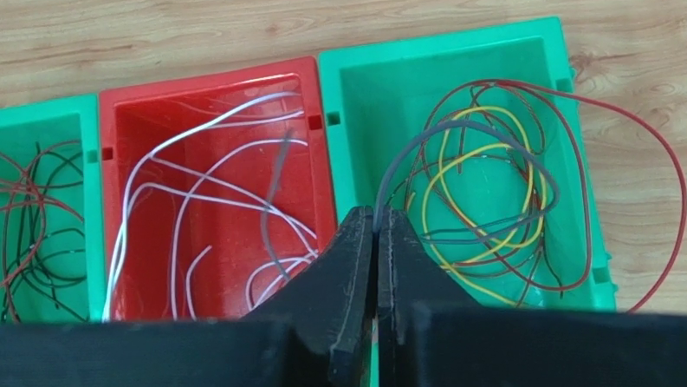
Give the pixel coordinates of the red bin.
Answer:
[204,82]

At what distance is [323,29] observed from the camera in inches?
14.32

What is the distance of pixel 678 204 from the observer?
0.314 metres

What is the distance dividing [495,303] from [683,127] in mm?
153

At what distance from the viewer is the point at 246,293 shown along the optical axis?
1.165 ft

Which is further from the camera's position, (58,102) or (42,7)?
(42,7)

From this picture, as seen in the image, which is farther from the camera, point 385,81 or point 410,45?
point 385,81

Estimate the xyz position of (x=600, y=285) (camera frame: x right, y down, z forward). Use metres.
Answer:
(0.116, 0.041, 0.247)

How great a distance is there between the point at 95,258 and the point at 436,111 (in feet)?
0.669

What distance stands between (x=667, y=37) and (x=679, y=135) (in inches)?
2.39

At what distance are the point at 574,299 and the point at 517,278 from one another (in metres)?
0.052

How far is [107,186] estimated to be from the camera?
0.296 metres

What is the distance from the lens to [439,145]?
0.339m

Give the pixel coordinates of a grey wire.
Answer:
(439, 128)

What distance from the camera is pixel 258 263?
356 mm

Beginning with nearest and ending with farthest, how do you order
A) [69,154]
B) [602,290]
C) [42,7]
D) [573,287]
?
[602,290]
[573,287]
[69,154]
[42,7]

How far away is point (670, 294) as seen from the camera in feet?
1.022

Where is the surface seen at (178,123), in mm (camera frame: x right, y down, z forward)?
(-96, -41, 331)

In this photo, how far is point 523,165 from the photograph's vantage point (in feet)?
1.076
